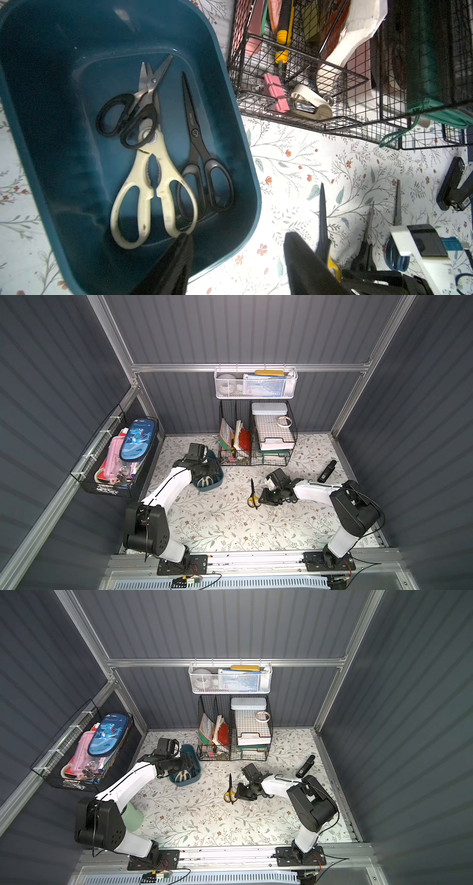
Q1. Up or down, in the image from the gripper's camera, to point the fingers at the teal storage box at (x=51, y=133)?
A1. up

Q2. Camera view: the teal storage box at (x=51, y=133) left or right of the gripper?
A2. left

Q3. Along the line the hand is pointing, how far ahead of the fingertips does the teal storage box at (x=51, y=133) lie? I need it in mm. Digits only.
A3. 66

